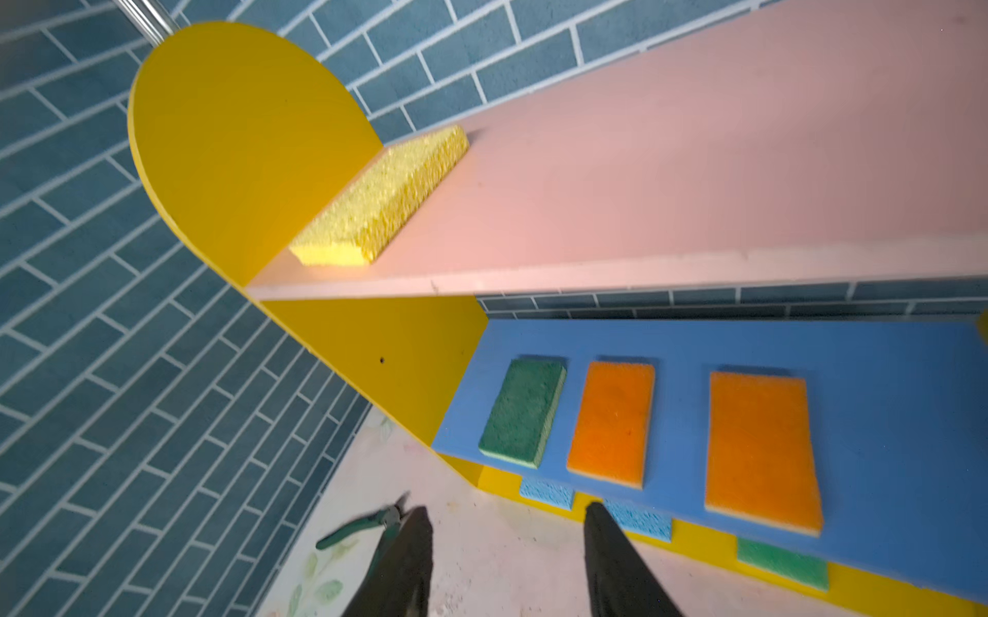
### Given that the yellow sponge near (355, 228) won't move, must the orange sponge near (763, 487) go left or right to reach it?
left

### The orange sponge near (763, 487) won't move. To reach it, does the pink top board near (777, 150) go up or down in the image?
down

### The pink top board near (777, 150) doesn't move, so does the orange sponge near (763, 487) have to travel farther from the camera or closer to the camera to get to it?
closer

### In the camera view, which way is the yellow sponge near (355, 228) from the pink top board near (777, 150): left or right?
left

